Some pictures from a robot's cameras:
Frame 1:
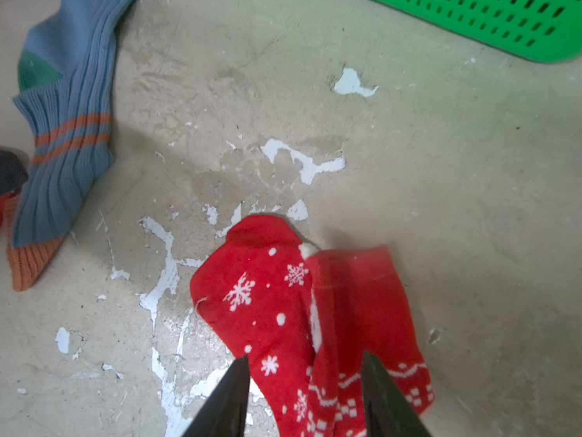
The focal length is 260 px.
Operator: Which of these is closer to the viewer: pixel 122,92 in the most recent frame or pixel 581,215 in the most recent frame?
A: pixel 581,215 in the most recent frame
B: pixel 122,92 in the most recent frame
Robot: A: pixel 581,215 in the most recent frame
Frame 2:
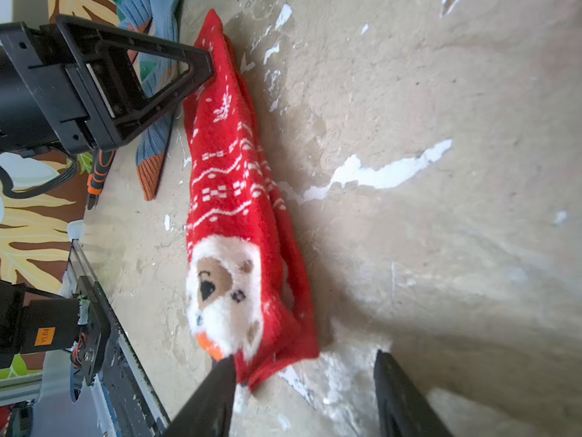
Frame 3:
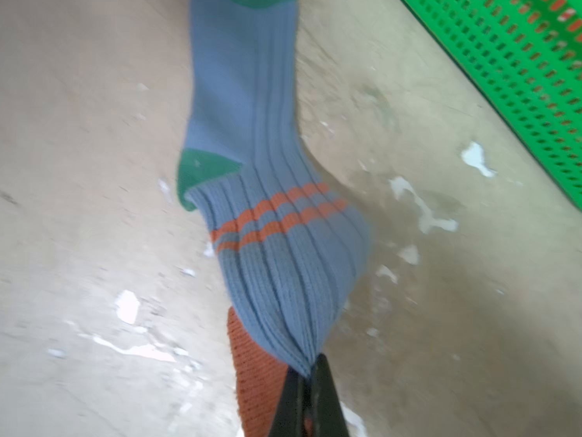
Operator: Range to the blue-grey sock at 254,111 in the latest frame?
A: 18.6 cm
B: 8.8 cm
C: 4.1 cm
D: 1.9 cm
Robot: A: 18.6 cm
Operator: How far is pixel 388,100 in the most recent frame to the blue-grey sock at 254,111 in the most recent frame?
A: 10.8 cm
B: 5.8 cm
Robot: A: 10.8 cm
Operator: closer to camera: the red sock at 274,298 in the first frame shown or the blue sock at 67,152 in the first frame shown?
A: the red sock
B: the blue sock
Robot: A: the red sock
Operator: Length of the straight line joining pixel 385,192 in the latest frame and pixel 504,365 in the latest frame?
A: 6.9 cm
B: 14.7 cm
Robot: B: 14.7 cm
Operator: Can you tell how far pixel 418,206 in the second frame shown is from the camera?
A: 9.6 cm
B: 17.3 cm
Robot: A: 9.6 cm
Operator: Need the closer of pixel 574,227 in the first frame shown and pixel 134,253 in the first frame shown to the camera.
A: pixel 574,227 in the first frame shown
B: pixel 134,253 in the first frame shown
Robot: A: pixel 574,227 in the first frame shown
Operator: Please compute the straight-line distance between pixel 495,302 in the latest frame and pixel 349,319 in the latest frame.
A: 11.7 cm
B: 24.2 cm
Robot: A: 11.7 cm
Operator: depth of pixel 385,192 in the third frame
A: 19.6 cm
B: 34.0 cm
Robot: A: 19.6 cm
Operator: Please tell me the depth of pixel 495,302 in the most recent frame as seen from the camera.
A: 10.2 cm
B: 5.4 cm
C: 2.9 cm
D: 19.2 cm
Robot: D: 19.2 cm
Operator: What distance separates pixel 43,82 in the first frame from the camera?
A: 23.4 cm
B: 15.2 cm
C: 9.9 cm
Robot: A: 23.4 cm
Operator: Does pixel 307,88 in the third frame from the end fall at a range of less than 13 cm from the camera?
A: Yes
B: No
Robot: B: No
